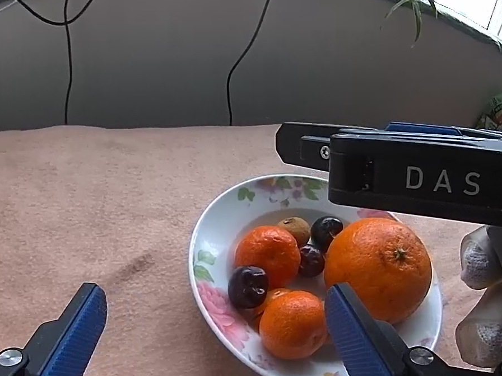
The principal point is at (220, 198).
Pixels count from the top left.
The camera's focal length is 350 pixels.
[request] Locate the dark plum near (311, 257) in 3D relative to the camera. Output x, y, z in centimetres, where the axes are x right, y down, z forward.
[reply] (6.4, 4.1, 22.3)
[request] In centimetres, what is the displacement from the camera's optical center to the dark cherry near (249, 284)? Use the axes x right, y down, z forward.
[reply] (1.8, 4.9, 18.5)
